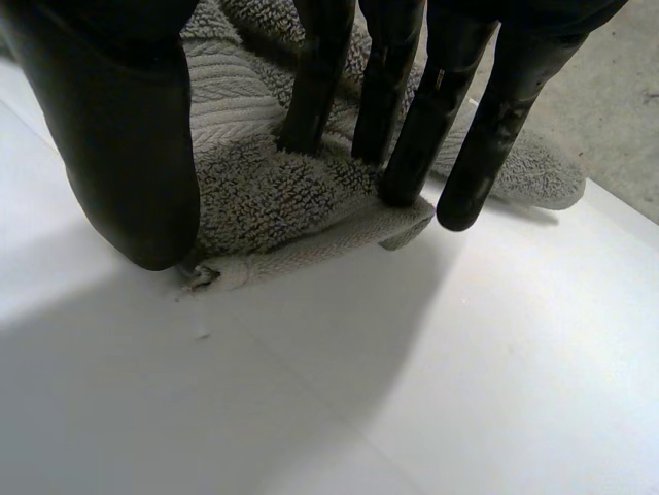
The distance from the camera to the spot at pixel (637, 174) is 49.2 centimetres.
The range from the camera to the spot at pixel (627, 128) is 48.1 centimetres.
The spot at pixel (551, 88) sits 50.4 centimetres from the camera.
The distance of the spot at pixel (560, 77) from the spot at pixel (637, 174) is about 15.2 centimetres.
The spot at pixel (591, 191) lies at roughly 47.1 centimetres from the camera.
